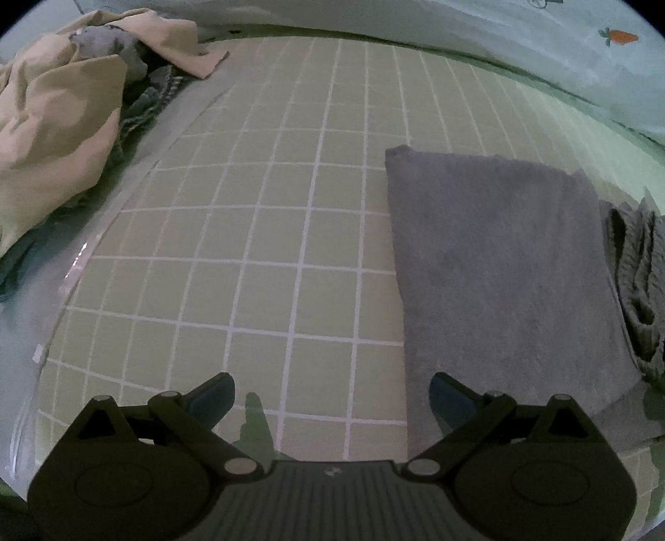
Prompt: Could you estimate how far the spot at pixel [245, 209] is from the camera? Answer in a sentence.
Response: The depth is 0.218 meters.

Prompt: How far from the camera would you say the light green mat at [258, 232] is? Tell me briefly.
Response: 0.210 meters, roughly.

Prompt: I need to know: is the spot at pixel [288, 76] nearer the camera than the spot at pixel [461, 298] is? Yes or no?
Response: no

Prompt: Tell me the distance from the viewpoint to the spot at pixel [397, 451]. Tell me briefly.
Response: Around 0.160 meters.

